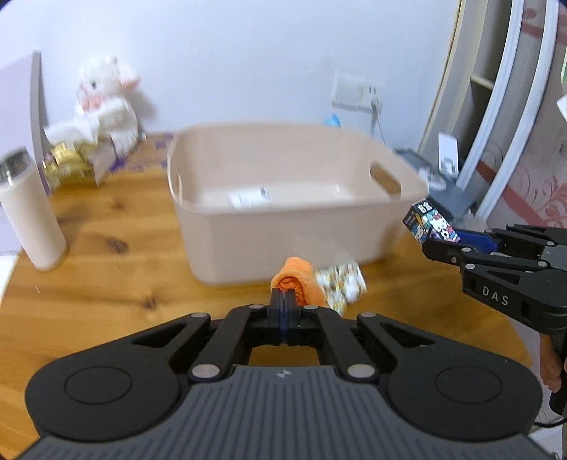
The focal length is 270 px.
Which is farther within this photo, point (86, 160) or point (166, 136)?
point (166, 136)

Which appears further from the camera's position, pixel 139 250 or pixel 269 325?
pixel 139 250

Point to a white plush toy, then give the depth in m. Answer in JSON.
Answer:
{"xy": [106, 103], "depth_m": 0.399}

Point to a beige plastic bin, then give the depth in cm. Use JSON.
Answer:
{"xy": [284, 212], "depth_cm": 21.8}

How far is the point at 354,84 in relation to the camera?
64.0 cm

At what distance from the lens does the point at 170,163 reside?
24.5 cm

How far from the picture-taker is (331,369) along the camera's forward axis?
6.1 cm

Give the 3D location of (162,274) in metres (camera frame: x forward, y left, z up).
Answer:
(0.285, 0.143, -0.052)

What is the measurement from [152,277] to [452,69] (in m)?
0.998

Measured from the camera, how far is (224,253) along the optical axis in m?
0.239

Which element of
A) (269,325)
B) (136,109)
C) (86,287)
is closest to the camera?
(269,325)

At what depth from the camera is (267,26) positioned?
48.4 cm

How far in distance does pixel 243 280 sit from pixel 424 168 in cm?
69.2

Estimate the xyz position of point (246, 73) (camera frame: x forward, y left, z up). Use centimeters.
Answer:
(55.8, 9.0, 38.1)

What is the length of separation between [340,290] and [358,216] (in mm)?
87

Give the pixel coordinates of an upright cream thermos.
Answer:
[30,216]

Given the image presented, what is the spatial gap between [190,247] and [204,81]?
49.3 cm

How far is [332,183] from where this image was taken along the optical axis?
1.519 ft

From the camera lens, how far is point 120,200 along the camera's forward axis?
1.225 ft

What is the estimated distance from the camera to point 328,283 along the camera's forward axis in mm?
284

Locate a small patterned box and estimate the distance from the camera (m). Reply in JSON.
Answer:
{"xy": [342, 285], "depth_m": 0.285}
